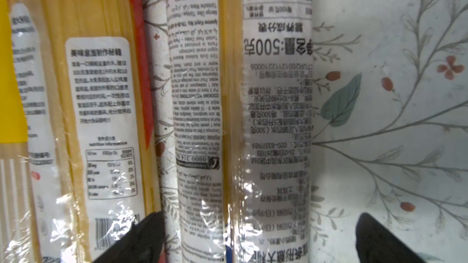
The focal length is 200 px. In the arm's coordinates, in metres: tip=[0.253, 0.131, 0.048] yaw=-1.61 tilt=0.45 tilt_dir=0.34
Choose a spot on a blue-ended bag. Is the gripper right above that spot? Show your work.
Blue-ended bag: at (247, 93)
Spot straight below the gripper: (261, 210)
Error right in the picture ≈ -0.006 m
Error up in the picture ≈ 0.059 m
Picture right, in the arm's axes = (cos(yaw), sin(yaw)) = (cos(-1.61), sin(-1.61)) = (-0.039, -0.999)
Picture up, in the arm's axes = (-sin(yaw), cos(yaw)) = (0.999, -0.039)
Move = error right * picture right + error up * picture up = -0.006 * (-0.039, -0.999) + 0.059 * (0.999, -0.039) = (0.059, 0.004) m
Target = tip + move = (0.253, 0.131) + (0.059, 0.004) = (0.312, 0.135) m
Length of the move = sqrt(0.059^2 + 0.004^2) = 0.059 m
Lined up (within 0.02 m)? 0.059 >= 0.02, so no
